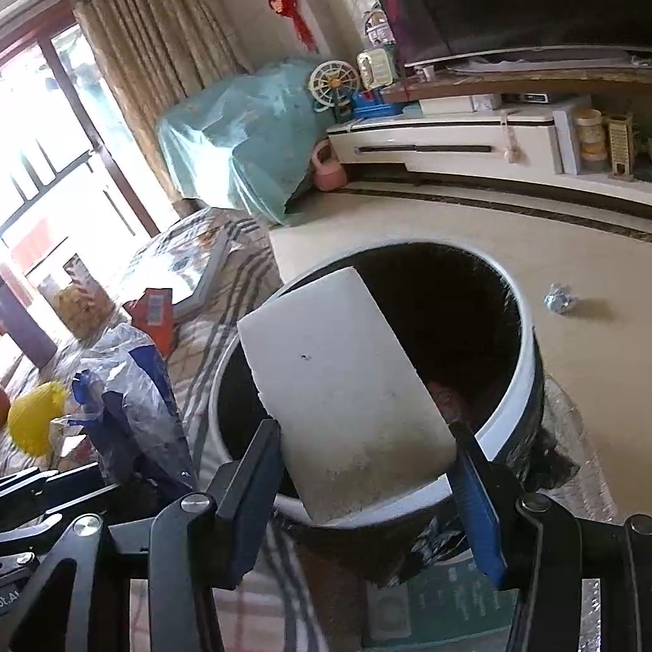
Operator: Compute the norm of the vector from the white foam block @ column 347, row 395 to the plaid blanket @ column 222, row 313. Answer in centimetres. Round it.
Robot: ~29 cm
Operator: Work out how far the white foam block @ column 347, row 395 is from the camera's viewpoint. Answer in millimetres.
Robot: ~111 mm
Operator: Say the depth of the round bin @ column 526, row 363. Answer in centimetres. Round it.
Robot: ~17 cm
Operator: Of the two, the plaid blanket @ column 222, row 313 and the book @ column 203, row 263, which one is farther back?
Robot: the book
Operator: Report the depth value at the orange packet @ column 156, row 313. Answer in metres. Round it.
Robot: ~0.34 m
